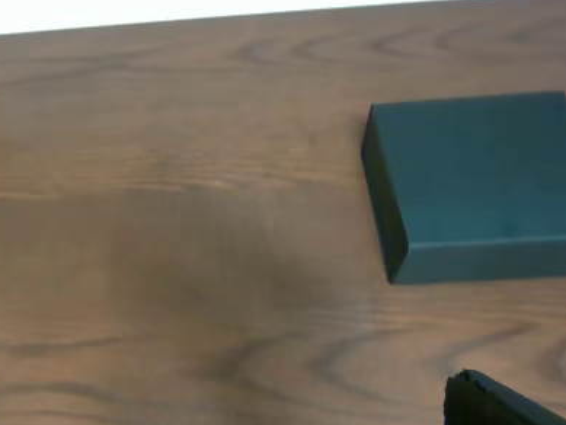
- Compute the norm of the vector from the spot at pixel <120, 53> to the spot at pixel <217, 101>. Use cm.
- 20 cm.
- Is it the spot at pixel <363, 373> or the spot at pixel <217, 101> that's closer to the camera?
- The spot at pixel <363, 373>.
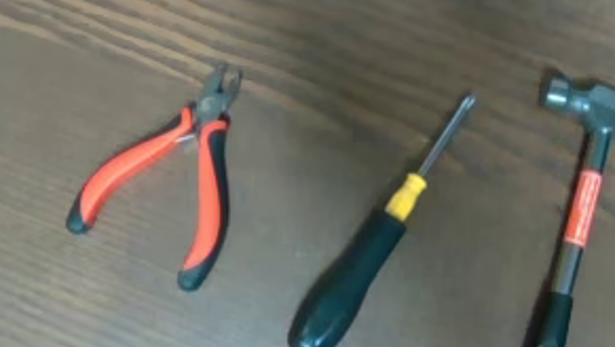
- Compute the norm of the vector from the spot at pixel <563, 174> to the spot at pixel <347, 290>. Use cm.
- 12 cm.
